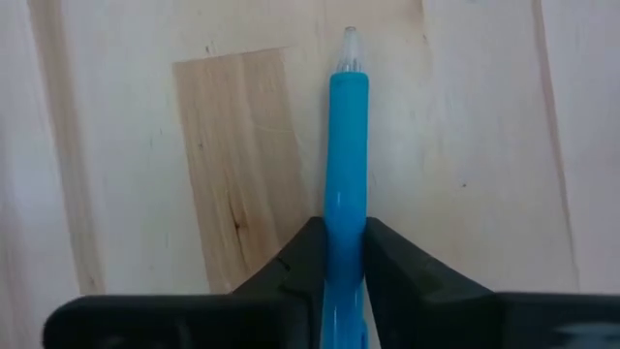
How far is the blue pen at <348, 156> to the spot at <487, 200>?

2.1 inches or so.

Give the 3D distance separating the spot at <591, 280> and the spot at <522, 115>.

It's about 2.5 inches.

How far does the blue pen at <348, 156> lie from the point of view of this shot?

The blue pen at <348, 156> sits about 3.7 inches away.

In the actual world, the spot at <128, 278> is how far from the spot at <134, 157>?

Just about 1.5 inches.

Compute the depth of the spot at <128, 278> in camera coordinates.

Its depth is about 3.9 inches.

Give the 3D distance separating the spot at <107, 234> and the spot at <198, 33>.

About 2.7 inches apart.

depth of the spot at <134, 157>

It's roughly 3.9 inches from the lens.

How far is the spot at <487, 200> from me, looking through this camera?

It's 4.2 inches away.

